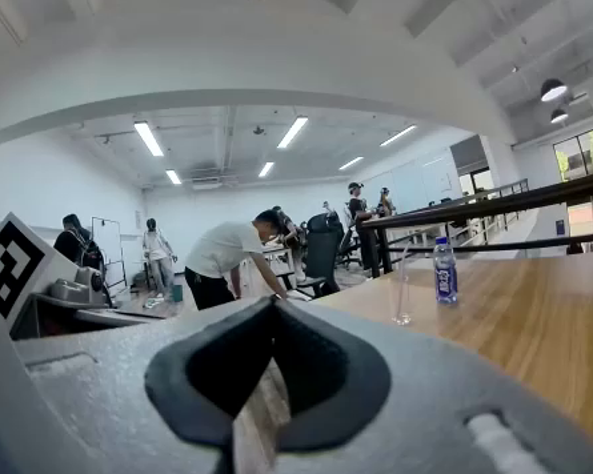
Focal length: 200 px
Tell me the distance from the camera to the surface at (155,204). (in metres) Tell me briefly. The depth is 4.8 m.
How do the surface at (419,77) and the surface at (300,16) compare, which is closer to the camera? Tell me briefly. It's the surface at (300,16).
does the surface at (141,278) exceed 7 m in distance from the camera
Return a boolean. False
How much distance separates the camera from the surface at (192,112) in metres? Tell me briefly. I'd estimate 2.9 m.
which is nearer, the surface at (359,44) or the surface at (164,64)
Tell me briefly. It's the surface at (164,64).
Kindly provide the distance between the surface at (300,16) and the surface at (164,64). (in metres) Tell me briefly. Close to 1.6 m.
